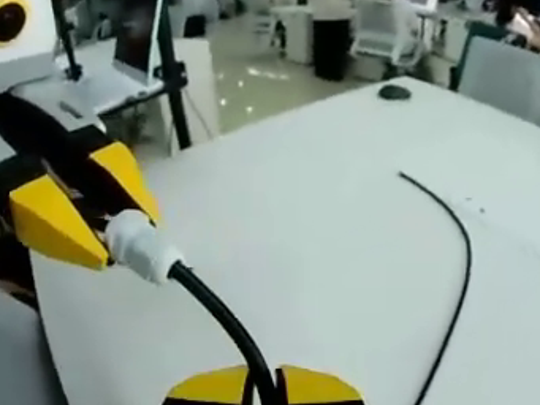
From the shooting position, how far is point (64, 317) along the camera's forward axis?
0.338 metres

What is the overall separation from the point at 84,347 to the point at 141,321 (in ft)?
0.247

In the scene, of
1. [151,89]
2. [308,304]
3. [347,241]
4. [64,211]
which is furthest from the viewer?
[151,89]

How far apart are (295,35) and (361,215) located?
3.932 metres

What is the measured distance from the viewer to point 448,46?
436.3 cm

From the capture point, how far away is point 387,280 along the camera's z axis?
1.217 feet

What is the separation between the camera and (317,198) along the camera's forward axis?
0.509 metres

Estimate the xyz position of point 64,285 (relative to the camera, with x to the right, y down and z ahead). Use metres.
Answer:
(-0.276, 0.112, 0.380)

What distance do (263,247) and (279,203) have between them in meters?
0.096

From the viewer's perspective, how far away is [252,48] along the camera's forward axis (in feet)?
15.237

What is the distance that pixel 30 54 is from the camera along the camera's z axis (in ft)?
0.450

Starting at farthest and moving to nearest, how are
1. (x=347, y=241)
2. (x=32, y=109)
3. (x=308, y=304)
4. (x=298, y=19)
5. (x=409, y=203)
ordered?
(x=298, y=19), (x=409, y=203), (x=347, y=241), (x=308, y=304), (x=32, y=109)

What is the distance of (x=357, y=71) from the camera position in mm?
3375

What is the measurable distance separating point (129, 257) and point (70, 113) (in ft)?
0.323

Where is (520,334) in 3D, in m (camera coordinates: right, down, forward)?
(0.287, 0.148, 0.281)

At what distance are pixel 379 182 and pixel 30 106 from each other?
1.646 feet

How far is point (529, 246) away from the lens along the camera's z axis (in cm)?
38.8

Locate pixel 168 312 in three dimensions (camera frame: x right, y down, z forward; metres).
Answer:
(-0.113, 0.124, 0.351)

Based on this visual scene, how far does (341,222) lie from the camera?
18.16 inches

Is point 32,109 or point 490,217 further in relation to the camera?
point 490,217

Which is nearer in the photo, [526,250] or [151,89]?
[526,250]

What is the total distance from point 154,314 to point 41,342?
15.7 centimetres

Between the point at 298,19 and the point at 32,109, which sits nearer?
the point at 32,109
